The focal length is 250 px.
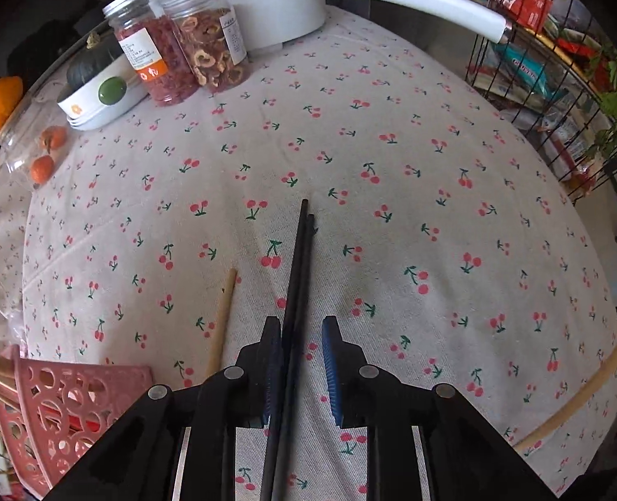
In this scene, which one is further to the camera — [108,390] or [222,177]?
[222,177]

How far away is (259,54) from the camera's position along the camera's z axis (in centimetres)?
22.8

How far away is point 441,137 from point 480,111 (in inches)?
3.28

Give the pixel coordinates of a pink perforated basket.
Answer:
[63, 398]

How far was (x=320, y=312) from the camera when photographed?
0.134 meters

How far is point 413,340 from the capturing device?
0.410 feet

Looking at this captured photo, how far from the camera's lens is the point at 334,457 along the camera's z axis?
0.104m

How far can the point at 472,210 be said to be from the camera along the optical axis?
149 millimetres

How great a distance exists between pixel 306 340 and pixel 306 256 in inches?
1.89

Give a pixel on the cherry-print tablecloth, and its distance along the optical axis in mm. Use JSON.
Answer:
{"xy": [392, 188], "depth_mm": 158}

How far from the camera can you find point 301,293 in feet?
0.454

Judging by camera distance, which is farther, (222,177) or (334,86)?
(334,86)

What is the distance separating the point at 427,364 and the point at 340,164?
0.456ft

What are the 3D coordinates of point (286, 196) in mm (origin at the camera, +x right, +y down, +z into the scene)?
(-14, -35, 161)

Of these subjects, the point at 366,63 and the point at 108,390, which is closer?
the point at 108,390

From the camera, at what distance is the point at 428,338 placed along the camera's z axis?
124mm

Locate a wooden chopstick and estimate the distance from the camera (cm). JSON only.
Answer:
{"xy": [223, 320], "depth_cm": 13.5}

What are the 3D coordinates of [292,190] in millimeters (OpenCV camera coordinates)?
(-10, -39, 162)

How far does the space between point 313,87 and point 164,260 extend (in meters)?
0.195

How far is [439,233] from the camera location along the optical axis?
146mm

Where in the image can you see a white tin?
(100,93)
